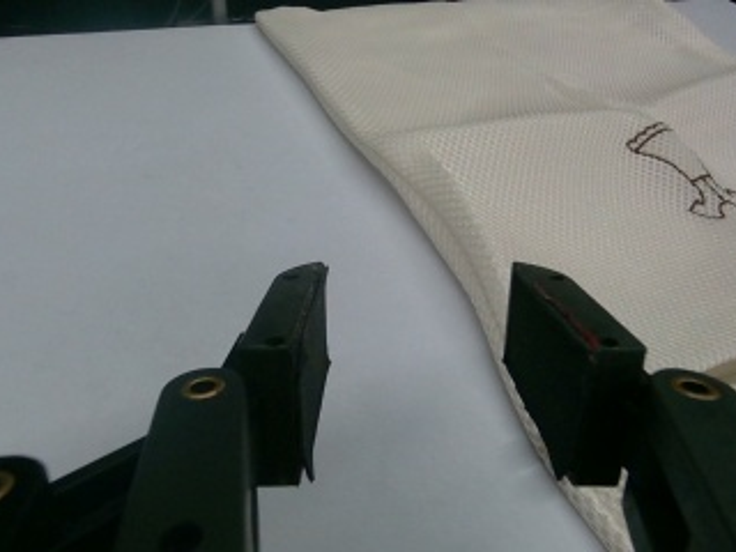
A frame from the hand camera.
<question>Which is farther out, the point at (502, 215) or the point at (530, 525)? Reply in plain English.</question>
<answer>Of the two, the point at (502, 215) and the point at (530, 525), the farther is the point at (502, 215).</answer>
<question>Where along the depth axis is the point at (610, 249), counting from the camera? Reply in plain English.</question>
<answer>From the look of it, the point at (610, 249) is 10.2 inches from the camera.</answer>
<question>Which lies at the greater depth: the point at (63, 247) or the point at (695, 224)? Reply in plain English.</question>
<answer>Ranking the point at (63, 247) and the point at (695, 224) by depth, the farther comes out as the point at (695, 224).</answer>
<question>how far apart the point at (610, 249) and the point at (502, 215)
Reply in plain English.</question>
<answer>distance from the point at (610, 249) to the point at (502, 215) is roughly 2.3 inches</answer>
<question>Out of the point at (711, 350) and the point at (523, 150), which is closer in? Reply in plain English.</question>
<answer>Of the point at (711, 350) and the point at (523, 150), the one in front from the camera's view is the point at (711, 350).</answer>
